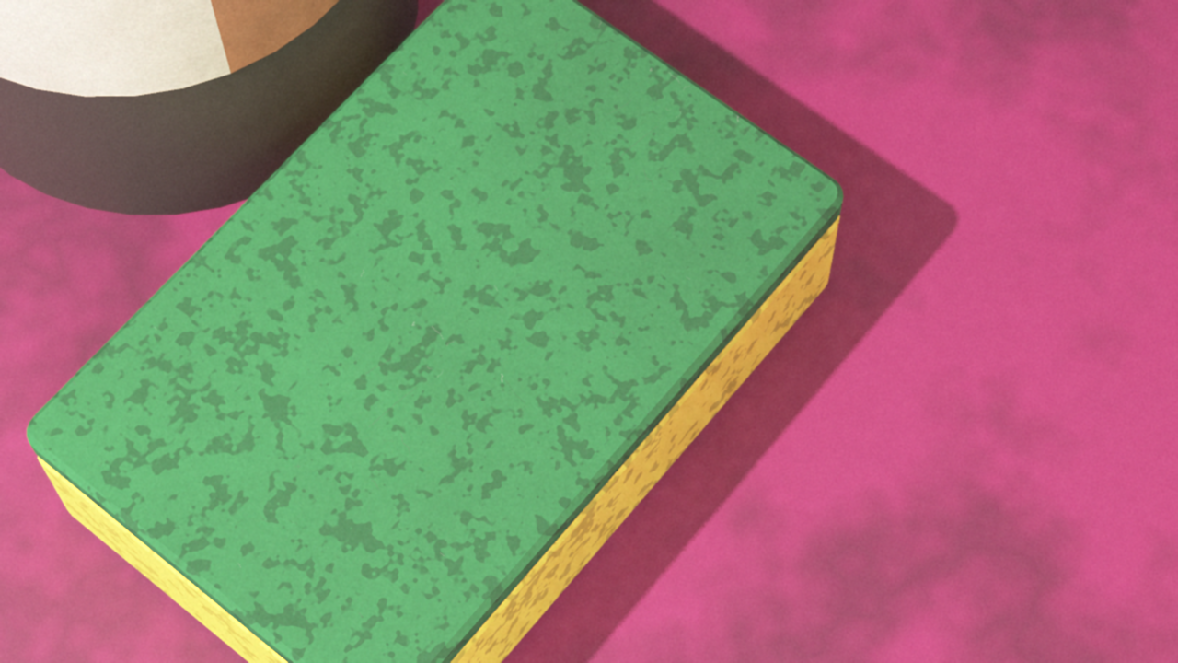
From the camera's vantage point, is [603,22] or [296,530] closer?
[296,530]

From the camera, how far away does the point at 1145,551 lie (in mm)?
387

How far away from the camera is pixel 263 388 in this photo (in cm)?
36.6

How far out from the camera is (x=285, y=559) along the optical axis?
355 mm

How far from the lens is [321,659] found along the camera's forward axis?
348mm

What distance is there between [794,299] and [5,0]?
131mm

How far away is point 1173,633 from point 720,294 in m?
0.090

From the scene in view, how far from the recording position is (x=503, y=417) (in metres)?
0.364

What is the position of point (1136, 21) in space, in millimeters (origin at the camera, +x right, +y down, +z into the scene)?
(96, -55, 428)

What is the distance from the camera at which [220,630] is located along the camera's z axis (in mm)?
374

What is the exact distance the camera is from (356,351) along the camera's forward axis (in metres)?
0.368

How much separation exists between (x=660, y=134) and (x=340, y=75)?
56 millimetres

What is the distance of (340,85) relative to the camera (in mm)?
404

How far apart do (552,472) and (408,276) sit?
3.9 centimetres

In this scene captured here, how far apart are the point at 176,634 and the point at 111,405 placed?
1.62 inches

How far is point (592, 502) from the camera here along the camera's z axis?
36.6cm

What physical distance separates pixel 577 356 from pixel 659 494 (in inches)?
1.40

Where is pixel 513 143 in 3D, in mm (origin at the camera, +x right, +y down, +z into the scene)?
(-12, -30, 383)

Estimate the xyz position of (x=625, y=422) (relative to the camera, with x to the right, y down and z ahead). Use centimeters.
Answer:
(0.5, 1.4, 36.3)

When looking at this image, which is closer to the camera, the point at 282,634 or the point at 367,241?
the point at 282,634
